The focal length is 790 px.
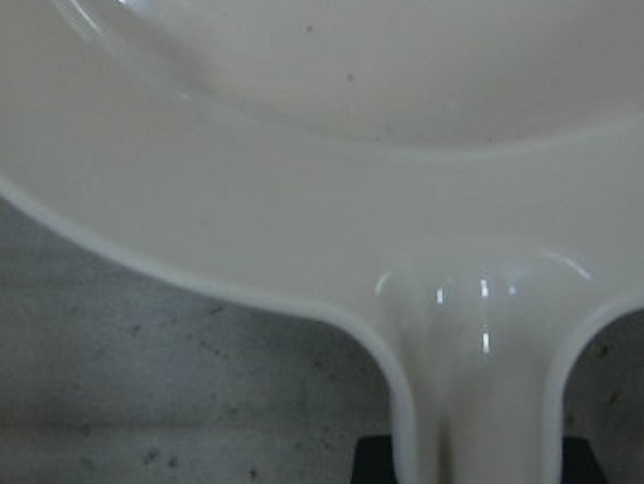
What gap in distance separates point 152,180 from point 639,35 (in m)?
0.116

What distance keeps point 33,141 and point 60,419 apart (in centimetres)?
10.5

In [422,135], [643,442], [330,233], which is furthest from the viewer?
[643,442]

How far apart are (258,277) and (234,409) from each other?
90 mm

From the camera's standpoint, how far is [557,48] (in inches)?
7.23

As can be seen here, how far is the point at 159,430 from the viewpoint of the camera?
0.754ft

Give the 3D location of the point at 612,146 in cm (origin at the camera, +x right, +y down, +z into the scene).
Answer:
(6.8, -2.2, 17.9)

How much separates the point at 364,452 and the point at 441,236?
46 mm

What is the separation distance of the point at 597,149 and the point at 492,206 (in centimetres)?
3.0

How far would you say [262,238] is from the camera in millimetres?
162

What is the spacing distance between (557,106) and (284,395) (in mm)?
107

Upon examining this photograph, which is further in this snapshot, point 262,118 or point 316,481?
point 316,481

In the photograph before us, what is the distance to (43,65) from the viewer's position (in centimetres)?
17.4

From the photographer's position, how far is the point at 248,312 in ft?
0.717

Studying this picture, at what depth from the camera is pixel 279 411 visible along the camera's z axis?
22.5 centimetres

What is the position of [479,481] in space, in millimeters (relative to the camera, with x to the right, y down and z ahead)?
(28, 42, 141)

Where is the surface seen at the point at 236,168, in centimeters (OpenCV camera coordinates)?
(-1.9, -1.7, 18.5)

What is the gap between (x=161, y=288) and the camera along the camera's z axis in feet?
0.721

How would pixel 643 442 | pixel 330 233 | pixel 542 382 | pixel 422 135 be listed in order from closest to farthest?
pixel 542 382, pixel 330 233, pixel 422 135, pixel 643 442

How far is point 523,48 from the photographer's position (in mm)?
185

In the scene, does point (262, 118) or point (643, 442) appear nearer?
point (262, 118)

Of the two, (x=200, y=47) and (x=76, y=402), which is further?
(x=76, y=402)

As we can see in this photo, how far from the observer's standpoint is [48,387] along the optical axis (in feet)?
0.754
